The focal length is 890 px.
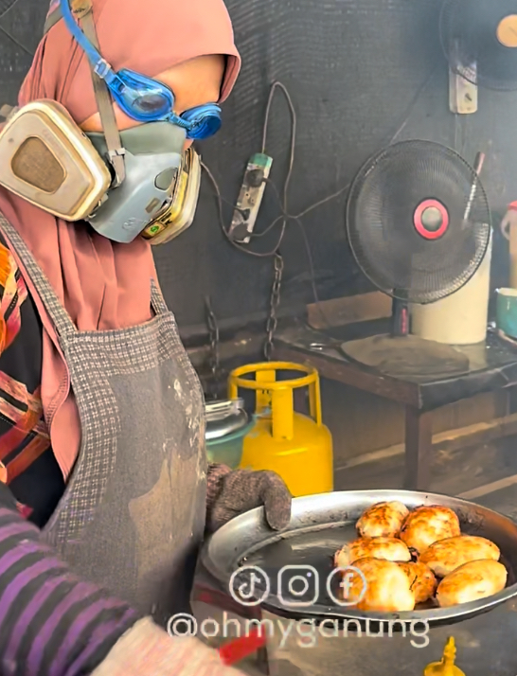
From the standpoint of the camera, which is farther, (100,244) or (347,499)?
(347,499)

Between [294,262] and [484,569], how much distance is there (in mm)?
2743

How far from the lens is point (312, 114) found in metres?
4.32

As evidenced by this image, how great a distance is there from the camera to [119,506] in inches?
63.7

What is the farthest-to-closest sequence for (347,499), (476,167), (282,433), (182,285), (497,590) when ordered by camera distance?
(476,167) → (182,285) → (282,433) → (347,499) → (497,590)

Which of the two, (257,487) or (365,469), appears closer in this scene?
(257,487)

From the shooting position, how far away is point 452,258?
384cm

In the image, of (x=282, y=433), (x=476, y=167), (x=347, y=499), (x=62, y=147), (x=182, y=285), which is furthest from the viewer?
(x=476, y=167)

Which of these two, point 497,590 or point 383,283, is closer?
point 497,590

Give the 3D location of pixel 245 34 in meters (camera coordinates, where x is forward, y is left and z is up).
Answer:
(4.04, 0.06, 1.38)

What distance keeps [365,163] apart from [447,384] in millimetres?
1334

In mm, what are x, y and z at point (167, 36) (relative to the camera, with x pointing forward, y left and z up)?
(1565, 160, 530)

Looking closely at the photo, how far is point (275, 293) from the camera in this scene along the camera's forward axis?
14.5 ft

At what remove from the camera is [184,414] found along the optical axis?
5.98ft

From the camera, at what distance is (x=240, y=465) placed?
3.41 m

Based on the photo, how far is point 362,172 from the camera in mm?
3819

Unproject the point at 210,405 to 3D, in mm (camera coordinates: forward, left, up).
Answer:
(3406, 181, -258)

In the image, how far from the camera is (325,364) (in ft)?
13.6

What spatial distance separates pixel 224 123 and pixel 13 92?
103 centimetres

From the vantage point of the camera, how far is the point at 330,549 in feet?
6.87

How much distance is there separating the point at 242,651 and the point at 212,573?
1.51m

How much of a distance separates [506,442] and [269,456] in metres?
2.81

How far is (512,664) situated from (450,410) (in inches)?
99.6
